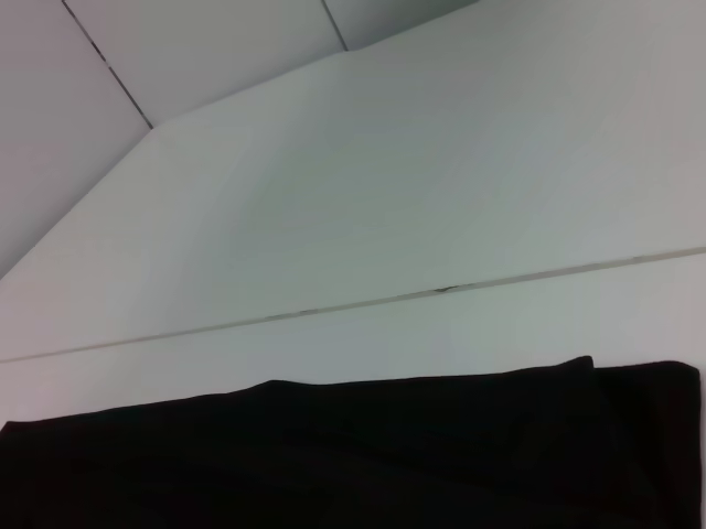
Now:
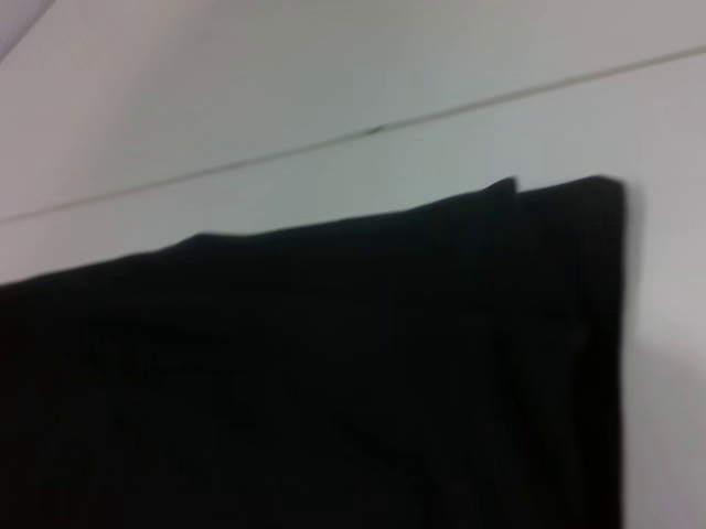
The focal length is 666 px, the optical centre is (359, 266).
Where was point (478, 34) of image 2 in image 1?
[545, 206]
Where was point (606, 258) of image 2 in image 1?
[686, 447]
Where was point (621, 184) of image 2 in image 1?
[697, 371]
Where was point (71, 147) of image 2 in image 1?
[152, 281]
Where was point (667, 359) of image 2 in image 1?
out of view
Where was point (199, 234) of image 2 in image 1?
[272, 380]
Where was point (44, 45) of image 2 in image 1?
[132, 181]
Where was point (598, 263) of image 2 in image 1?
[678, 452]
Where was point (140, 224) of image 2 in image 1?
[215, 364]
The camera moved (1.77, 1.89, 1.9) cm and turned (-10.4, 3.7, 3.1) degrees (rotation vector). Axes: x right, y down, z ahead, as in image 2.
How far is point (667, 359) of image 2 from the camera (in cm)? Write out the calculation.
Match in image 1: out of view, so can't triangulate
Depth ≈ 23.9 cm
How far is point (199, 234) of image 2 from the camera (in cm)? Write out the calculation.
Match in image 1: (272, 380)
Lens distortion: small
Without the rotation = (272, 380) rotated by (10.4, -3.7, -3.1) degrees = (232, 264)
Shift in x = 232 - 199 = 33 px
Pixels from centre = 232 - 359 = -127 px
Depth = (focal length * move right - pixels from centre * move ahead) / shift = (666 * 1.77 - (-127) * 1.9) / 33 = (1178.82 - (-241.3)) / 33 = 1420.12 / 33 = 43.0 cm
